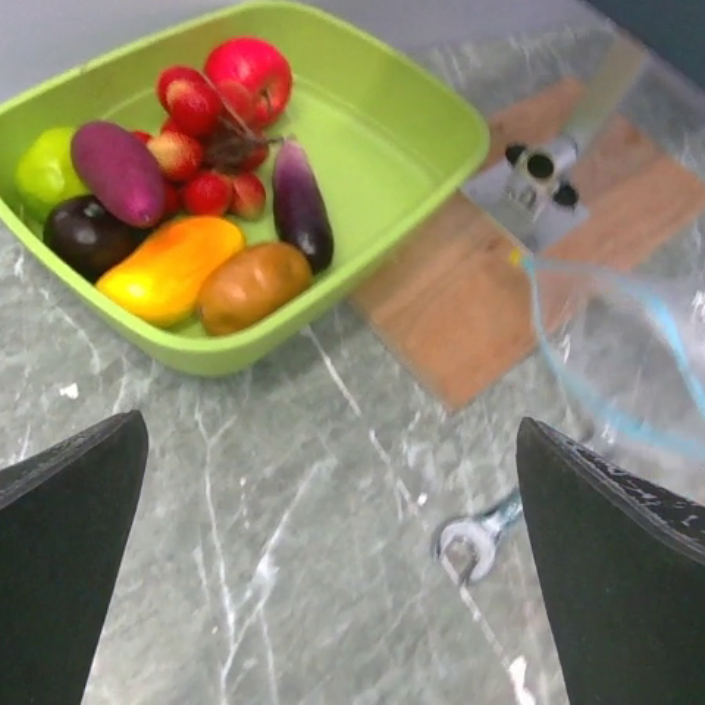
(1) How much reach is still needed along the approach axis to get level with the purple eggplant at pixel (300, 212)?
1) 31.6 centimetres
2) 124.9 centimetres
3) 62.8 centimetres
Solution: 1
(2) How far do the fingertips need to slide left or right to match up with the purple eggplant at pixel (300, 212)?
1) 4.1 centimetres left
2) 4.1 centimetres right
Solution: 1
